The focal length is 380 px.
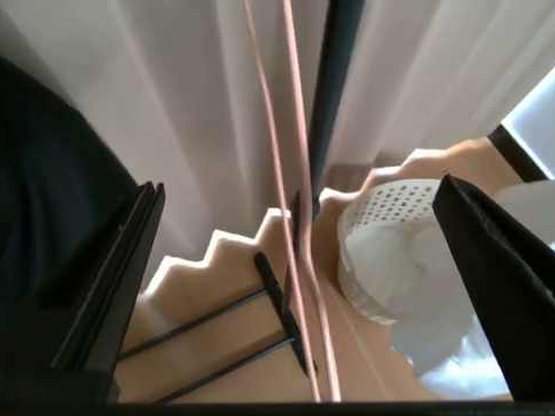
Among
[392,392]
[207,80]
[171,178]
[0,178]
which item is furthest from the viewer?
[392,392]

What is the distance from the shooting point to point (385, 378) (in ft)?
3.730

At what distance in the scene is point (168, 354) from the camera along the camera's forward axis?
3.773 feet

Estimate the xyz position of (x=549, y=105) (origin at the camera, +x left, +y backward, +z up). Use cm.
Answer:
(-86.0, -120.7, 32.4)

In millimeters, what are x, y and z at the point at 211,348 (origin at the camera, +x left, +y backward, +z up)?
(205, -1161, -431)

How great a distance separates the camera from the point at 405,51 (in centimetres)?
76.5

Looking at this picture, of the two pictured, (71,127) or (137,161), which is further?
(137,161)

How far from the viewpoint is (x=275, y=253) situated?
4.254 feet

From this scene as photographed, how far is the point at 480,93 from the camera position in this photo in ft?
3.594

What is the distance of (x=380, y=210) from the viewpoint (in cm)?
120.0

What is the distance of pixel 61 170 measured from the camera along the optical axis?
0.416 meters

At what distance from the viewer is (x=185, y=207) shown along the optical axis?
3.071ft

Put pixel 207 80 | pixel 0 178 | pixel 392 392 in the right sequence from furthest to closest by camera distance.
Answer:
pixel 392 392 > pixel 207 80 > pixel 0 178

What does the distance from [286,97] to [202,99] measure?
0.222 meters

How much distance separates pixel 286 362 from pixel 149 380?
16.13 inches

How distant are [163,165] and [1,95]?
0.433 m

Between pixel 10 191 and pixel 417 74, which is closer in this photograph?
pixel 10 191

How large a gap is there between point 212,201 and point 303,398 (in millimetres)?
625

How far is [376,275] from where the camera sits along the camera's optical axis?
4.034ft

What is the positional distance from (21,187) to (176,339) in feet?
2.957

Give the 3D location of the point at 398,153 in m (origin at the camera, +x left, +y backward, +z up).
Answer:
(-0.401, -1.268, 0.184)

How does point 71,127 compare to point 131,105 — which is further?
point 131,105

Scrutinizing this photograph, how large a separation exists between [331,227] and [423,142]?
1.387 ft
